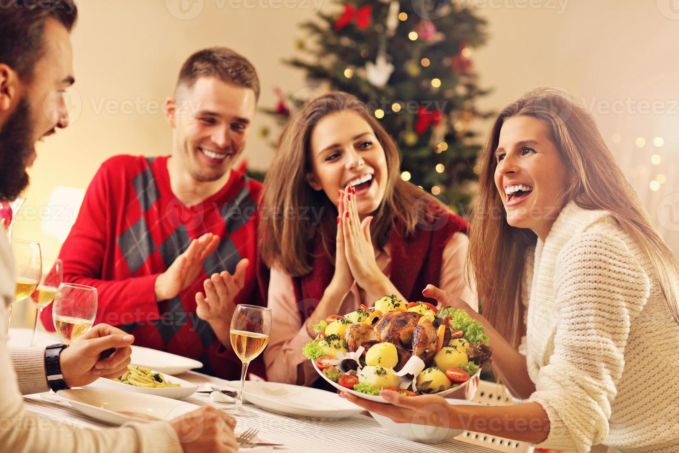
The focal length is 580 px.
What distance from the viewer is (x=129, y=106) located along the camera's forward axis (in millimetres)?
3850

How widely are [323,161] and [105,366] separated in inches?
45.3

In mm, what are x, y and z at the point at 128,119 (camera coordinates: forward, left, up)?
(3873, 1422, 719)

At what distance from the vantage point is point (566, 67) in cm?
422

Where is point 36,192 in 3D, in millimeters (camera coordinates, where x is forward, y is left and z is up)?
(3537, 1860, 206)

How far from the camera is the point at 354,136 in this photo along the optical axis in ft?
6.66

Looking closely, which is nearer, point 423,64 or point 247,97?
point 247,97

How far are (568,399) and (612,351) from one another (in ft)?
0.44

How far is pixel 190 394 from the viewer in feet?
4.08

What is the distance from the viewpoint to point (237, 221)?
2238 mm

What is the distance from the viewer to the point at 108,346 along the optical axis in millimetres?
1067

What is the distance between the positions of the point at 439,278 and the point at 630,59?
2.97 m

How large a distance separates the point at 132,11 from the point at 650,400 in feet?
12.1

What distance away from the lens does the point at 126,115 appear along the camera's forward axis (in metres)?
3.87

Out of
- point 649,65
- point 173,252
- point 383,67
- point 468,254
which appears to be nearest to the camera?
point 468,254

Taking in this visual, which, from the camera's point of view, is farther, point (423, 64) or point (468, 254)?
point (423, 64)

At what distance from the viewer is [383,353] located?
3.43ft

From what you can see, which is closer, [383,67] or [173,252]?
[173,252]

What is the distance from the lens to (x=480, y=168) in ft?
5.60

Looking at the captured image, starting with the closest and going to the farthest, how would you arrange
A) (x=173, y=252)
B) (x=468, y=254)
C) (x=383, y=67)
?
1. (x=468, y=254)
2. (x=173, y=252)
3. (x=383, y=67)

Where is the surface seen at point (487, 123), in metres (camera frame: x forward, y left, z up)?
(4.29, -1.10, 0.77)

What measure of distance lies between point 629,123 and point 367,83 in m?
2.09

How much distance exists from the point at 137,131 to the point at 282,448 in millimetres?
3351
